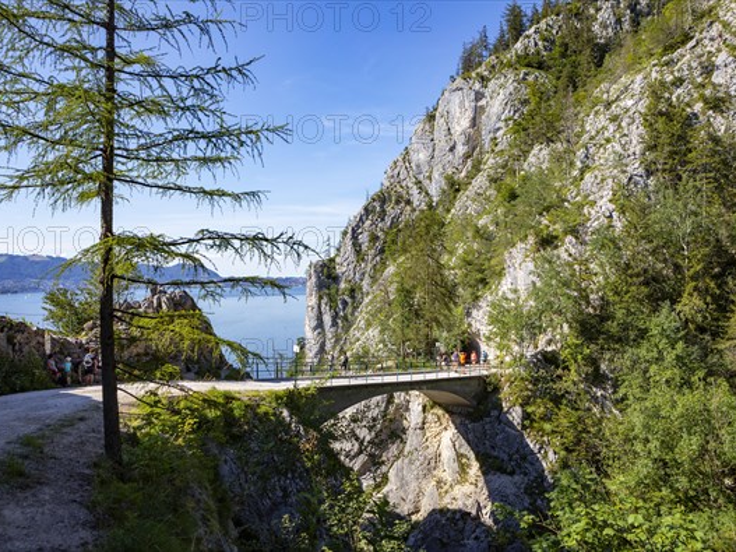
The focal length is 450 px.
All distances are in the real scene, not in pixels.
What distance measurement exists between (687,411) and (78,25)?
79.7 feet

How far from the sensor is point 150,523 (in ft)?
21.5

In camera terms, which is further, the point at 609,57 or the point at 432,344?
the point at 609,57

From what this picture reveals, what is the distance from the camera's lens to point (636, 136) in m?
38.8

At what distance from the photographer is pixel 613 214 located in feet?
113

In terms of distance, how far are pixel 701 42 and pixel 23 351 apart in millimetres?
57400

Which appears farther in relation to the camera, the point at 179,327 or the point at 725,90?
the point at 725,90

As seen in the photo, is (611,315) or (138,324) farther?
(611,315)

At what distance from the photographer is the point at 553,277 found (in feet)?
98.7

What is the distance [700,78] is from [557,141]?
54.0 feet

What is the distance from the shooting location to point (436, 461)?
28785mm

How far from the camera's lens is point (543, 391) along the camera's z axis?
2721 cm

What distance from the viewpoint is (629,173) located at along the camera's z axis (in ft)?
119

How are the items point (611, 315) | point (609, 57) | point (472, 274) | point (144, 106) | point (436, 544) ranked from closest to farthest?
point (144, 106) → point (436, 544) → point (611, 315) → point (472, 274) → point (609, 57)

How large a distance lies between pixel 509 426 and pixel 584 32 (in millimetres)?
67995

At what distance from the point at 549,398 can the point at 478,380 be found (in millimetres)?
4391

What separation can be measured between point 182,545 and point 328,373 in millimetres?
14621

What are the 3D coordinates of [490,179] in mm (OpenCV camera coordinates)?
(17447, -13624, 62928)

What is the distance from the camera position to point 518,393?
26826mm

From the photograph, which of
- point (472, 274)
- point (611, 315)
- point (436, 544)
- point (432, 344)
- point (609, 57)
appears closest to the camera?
point (436, 544)

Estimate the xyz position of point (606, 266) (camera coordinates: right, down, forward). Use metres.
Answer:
(16.82, -0.68, 31.10)

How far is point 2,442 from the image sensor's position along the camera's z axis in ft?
28.2

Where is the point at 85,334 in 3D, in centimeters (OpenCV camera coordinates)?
(-1226, 256, 1973)
